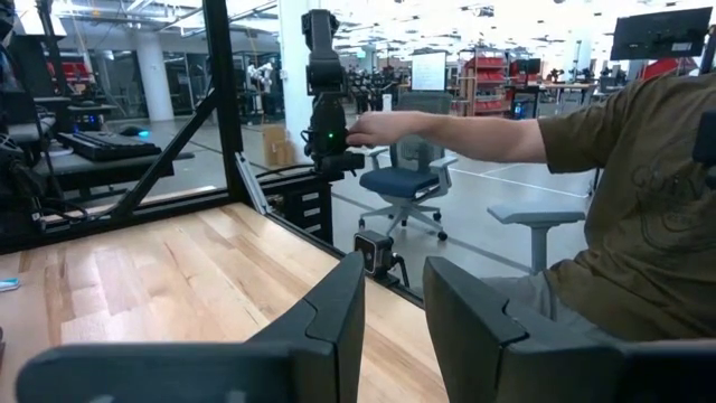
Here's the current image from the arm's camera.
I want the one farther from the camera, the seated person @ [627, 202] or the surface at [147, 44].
I'd go with the surface at [147, 44].
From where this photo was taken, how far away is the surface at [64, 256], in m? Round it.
Estimated at 0.55 meters.
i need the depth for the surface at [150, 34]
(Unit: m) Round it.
Roughly 3.78 meters.
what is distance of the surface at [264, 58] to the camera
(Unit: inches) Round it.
Maybe 167 inches.
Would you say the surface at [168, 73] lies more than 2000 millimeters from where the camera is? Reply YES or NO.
YES
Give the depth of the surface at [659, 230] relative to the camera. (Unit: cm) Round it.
47 centimeters, roughly.
